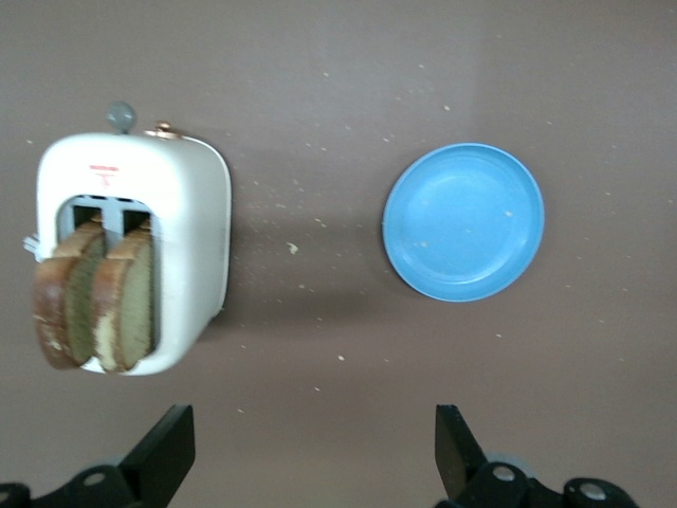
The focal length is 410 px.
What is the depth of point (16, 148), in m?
0.477
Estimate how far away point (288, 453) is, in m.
0.605
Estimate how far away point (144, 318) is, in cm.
35.6
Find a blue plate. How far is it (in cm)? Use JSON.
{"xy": [463, 217], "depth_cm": 51.9}
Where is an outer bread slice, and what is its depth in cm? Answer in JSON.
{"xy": [123, 279], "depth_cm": 30.1}
